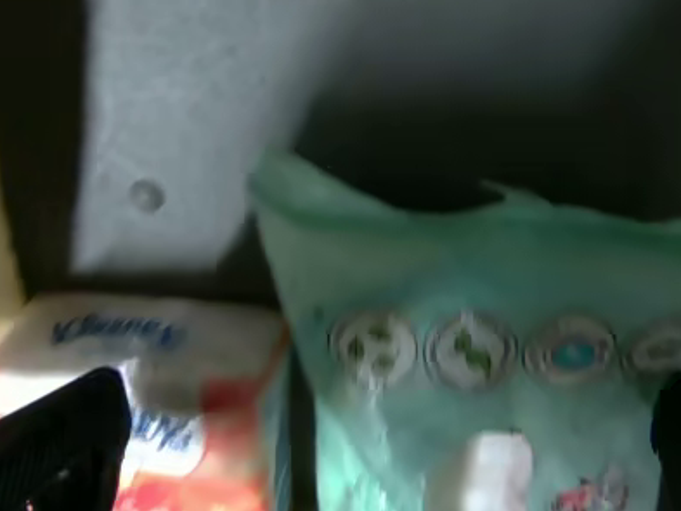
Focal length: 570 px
Question: Is the pale green packet at (x=524, y=359) right of the gripper or left of it?
Answer: right

Question: In the camera's picture, would you move the gripper up or down to point at the pale green packet at (x=524, y=359)?
Answer: up

